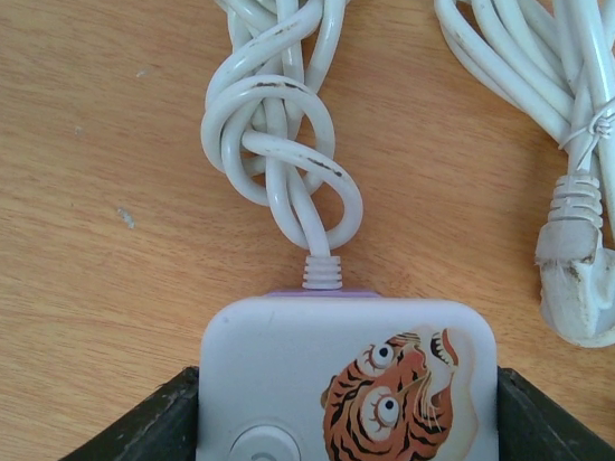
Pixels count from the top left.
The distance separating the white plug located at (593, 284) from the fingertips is 9 cm.
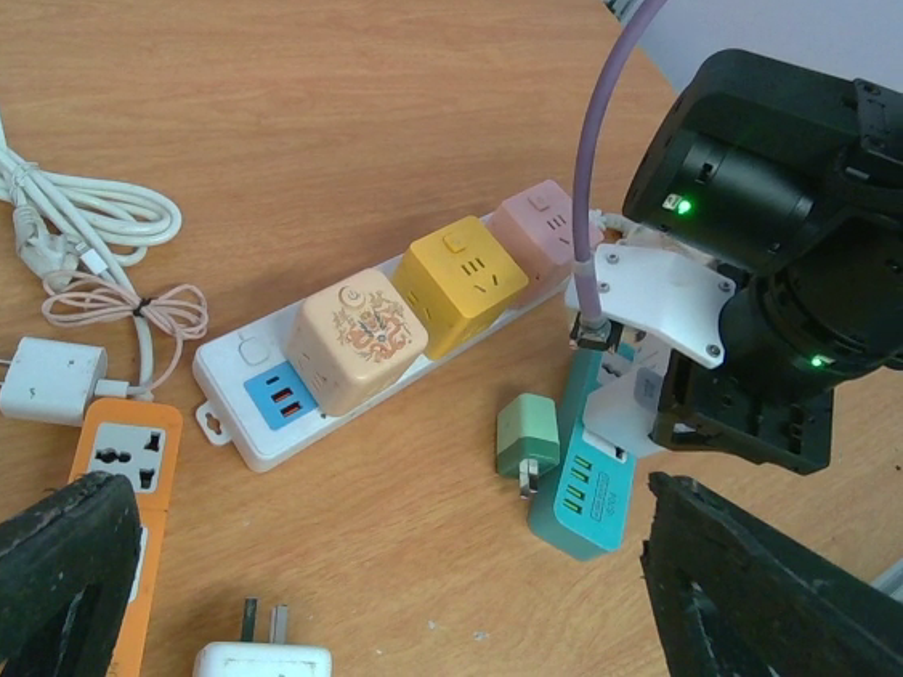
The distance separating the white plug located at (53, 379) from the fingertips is 29 cm.
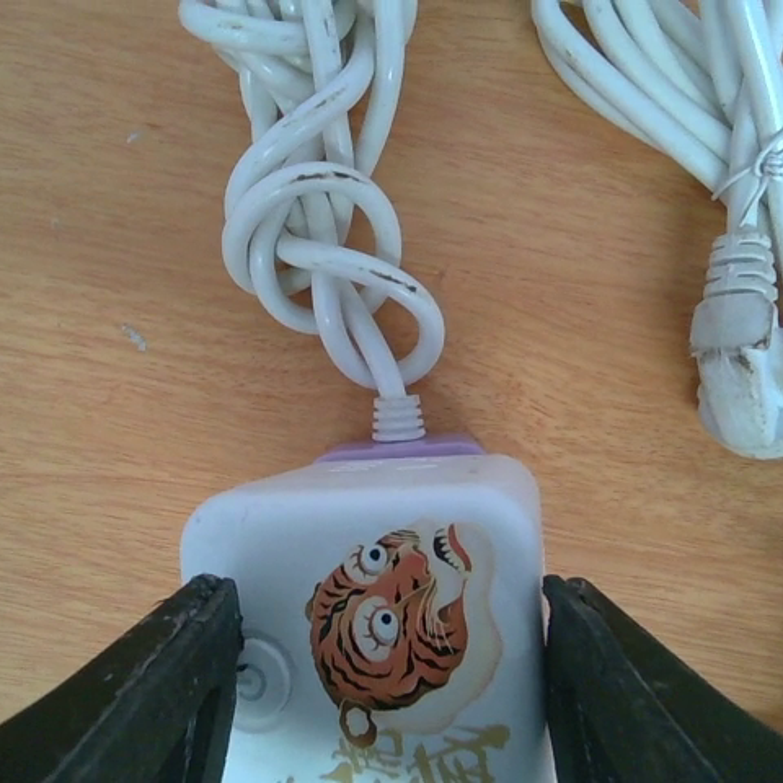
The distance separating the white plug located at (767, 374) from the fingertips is 12 cm.
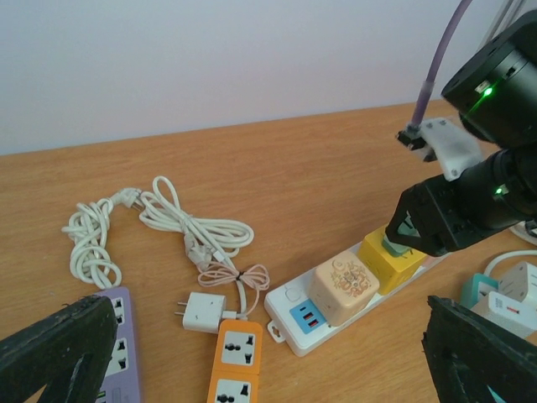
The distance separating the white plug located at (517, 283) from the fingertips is 43 cm.
